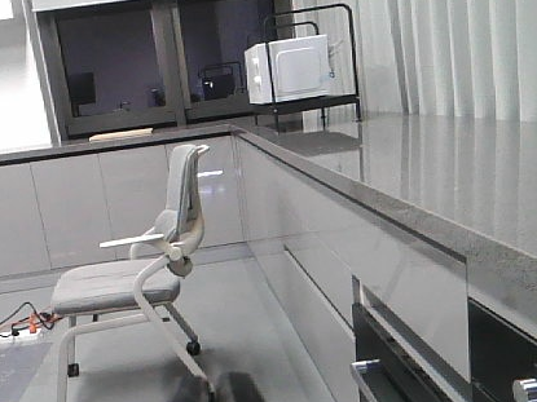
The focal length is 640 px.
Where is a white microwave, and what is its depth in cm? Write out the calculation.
Location: (302, 75)
Edges: (284, 40), (292, 99)
Size in pixels = √((292 - 284)² + (99 - 40)²) = 60 px
Physical size ≈ 24.2 cm
Depth = focal length · physical size / size in pixels = 640 · 24.2 / 60 = 258.1 cm
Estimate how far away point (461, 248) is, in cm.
81.9
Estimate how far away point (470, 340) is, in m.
0.825
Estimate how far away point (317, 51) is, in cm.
270.1
